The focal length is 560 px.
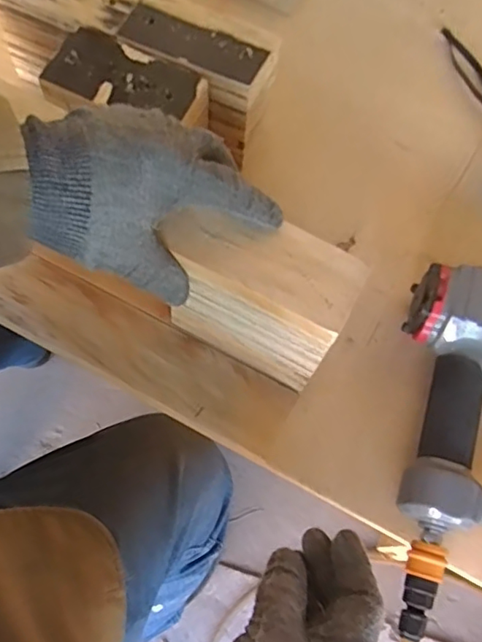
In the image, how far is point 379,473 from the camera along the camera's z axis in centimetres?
43.9

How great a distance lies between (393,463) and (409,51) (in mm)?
413

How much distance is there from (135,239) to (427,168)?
34.0cm

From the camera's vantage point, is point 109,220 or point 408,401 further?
point 408,401

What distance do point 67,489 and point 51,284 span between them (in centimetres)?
18.6

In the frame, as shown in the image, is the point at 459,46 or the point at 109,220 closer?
the point at 109,220

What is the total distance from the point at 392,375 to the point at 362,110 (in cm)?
26.6

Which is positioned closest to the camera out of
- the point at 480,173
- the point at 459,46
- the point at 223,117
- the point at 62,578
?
the point at 62,578

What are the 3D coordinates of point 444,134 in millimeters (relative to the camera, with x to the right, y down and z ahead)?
(189, -171, 570)

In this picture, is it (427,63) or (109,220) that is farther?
(427,63)

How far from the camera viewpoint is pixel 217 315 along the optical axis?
1.307 feet

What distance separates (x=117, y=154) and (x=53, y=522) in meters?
0.30

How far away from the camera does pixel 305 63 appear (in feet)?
1.92

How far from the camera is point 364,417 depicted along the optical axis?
456 mm

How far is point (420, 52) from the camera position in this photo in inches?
23.90

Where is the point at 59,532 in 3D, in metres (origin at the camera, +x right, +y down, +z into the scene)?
(-0.152, 0.178, 0.440)

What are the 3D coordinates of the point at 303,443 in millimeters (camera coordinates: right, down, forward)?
(49, 99, 440)

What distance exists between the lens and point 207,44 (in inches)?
18.54

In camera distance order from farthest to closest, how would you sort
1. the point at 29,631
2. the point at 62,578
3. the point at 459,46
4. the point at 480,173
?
the point at 459,46 → the point at 480,173 → the point at 62,578 → the point at 29,631

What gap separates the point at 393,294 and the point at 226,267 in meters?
0.20

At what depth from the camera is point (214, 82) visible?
46.2 centimetres

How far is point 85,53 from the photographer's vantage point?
0.46 meters

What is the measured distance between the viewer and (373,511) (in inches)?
16.76
